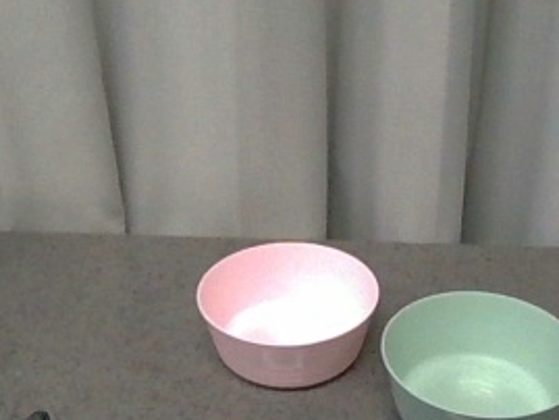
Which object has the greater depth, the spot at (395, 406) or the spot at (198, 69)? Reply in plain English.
It would be the spot at (198, 69).

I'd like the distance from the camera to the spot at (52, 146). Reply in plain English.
Maybe 66 centimetres.

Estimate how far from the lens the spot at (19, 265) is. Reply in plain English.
67 centimetres, roughly.

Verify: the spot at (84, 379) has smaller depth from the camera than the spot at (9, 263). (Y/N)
Y

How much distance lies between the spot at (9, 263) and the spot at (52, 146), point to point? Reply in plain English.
About 10 centimetres, straight-line.

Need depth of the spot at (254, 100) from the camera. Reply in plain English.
Roughly 63 centimetres from the viewpoint.

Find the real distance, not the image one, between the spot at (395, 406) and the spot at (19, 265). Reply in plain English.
About 34 centimetres apart.

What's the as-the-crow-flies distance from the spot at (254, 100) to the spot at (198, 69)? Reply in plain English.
Roughly 5 centimetres in a straight line.

